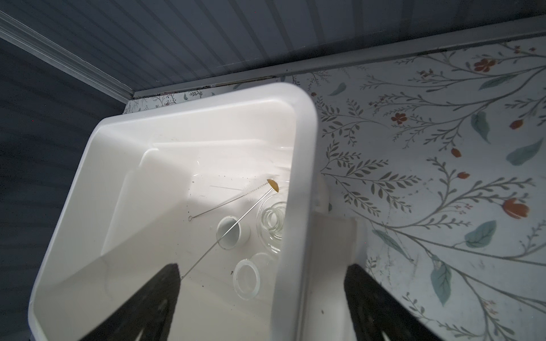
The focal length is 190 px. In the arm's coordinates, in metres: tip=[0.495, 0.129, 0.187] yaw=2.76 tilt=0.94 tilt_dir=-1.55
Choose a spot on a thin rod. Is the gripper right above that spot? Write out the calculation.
Thin rod: at (204, 255)
Going straight down, the gripper lands at: (327, 256)
Offset right in the picture: about -0.210 m
Offset up in the picture: about -0.002 m
Picture right, in the arm's axes = (cos(yaw), sin(yaw)) = (cos(2.76), sin(2.76)) = (-0.928, 0.372)
Picture up, in the arm's axes = (-sin(yaw), cos(yaw)) = (-0.372, -0.928)
Move = offset right * picture right + offset up * picture up = -0.210 * (-0.928, 0.372) + (-0.002) * (-0.372, -0.928) = (0.196, -0.076) m
Goal = tip + move = (0.495, 0.129) + (0.196, -0.076) = (0.691, 0.053) m
Length of the move = sqrt(0.196^2 + (-0.076)^2) = 0.210 m
Lined up (within 0.02 m)? 0.210 >= 0.02, so no
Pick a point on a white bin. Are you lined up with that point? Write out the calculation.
White bin: at (304, 147)
Going straight down, the gripper lands at: (327, 256)
Offset right in the picture: about 0.027 m (as if seen from straight overhead; perspective puts the point's pixel left of the landing spot)
Offset up in the picture: about 0.058 m
Picture right, in the arm's axes = (cos(yaw), sin(yaw)) = (cos(2.76), sin(2.76)) = (-0.928, 0.372)
Picture up, in the arm's axes = (-sin(yaw), cos(yaw)) = (-0.372, -0.928)
Move = offset right * picture right + offset up * picture up = 0.027 * (-0.928, 0.372) + 0.058 * (-0.372, -0.928) = (-0.047, -0.044) m
Goal = tip + move = (0.495, 0.129) + (-0.047, -0.044) = (0.448, 0.085) m
Length of the move = sqrt((-0.047)^2 + (-0.044)^2) = 0.064 m
Lined up (within 0.02 m)? 0.064 >= 0.02, so no
